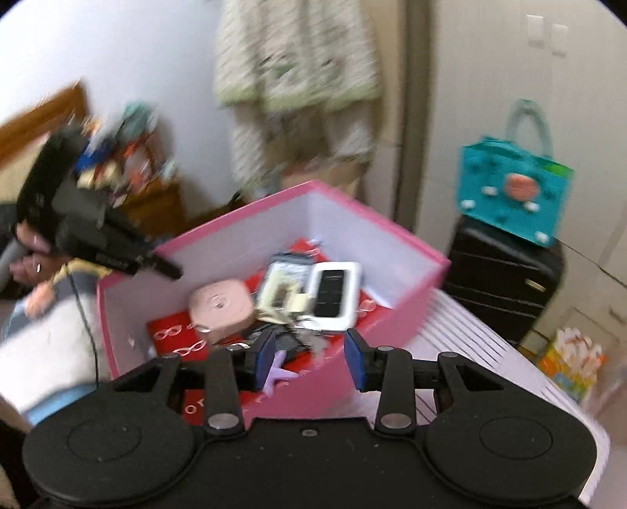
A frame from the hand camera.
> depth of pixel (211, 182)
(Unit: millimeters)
1555 millimeters.
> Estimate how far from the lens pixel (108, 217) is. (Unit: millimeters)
236 millimeters.
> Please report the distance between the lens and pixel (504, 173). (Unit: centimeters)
57.4 centimeters.
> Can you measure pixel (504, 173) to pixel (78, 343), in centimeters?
119.5 centimeters.
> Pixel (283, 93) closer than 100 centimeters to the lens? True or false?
True.
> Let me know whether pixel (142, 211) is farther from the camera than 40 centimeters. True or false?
True.
